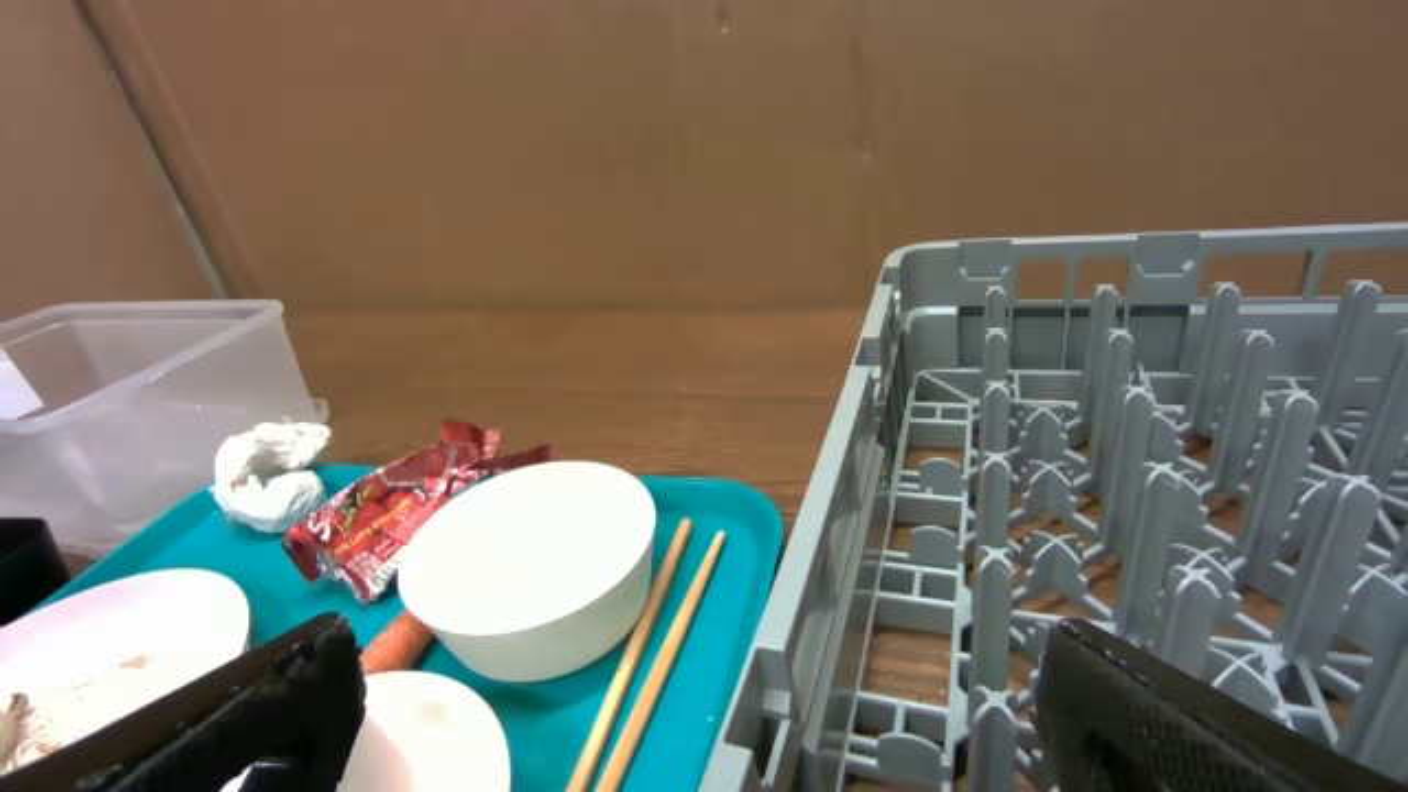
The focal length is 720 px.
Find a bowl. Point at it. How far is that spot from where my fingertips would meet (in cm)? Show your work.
Where the fingertips would meet: at (696, 655), depth ≈ 9.5 cm
Bowl: at (524, 568), depth ≈ 32.9 cm
Ahead = object depth − fingertip depth = 32.9 − 9.5 = 23.4 cm
Right of the fingertips ≈ -8.0 cm
Down from the fingertips ≈ 4.6 cm
Total distance = √(ahead² + right² + down²) = √(23.4² + (-8.0)² + 4.6²) = 25.2 cm
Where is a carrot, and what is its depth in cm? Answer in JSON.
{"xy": [392, 652], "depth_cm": 31.9}
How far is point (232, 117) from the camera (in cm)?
78.0
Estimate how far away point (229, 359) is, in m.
0.505
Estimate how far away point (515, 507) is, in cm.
37.2
